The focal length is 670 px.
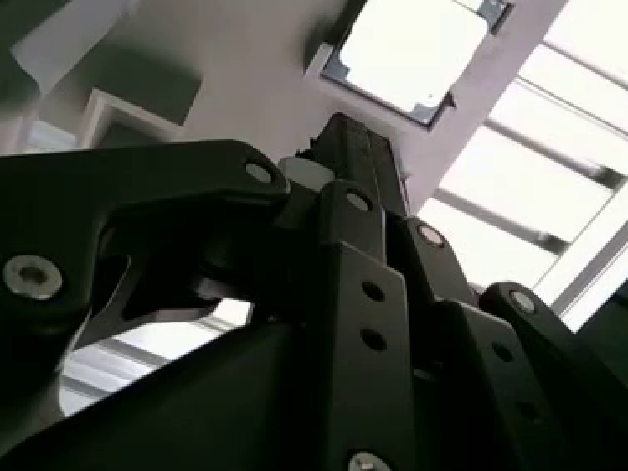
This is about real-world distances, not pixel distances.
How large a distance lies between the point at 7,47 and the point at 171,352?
246mm

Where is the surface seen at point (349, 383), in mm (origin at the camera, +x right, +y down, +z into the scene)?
(4, 16, 75)

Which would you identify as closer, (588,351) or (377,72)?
(588,351)

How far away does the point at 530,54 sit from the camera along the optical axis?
252 millimetres

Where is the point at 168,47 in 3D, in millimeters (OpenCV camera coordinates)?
(-56, -73, 253)

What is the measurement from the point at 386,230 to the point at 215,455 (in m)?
0.07

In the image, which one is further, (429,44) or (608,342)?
(608,342)

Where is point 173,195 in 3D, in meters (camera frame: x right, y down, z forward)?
(-0.021, -0.006, 0.097)

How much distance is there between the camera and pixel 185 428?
2.69 inches

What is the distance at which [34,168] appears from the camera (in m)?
0.09

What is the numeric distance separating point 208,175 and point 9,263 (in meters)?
0.04

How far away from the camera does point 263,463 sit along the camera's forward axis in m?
0.07

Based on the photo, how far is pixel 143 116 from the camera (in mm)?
230

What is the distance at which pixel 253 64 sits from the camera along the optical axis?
0.841ft

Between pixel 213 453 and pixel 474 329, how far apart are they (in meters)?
0.04

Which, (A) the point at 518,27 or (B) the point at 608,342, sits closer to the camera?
(A) the point at 518,27

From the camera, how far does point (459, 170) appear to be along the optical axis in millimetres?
289

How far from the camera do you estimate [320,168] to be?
0.458ft

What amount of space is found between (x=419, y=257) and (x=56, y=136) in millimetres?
215

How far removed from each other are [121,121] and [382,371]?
19.4cm

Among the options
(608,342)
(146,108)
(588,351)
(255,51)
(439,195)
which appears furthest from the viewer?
(608,342)

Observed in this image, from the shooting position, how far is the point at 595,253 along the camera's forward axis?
31.2 centimetres

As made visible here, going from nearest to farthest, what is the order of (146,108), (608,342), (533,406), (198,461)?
(198,461) < (533,406) < (146,108) < (608,342)
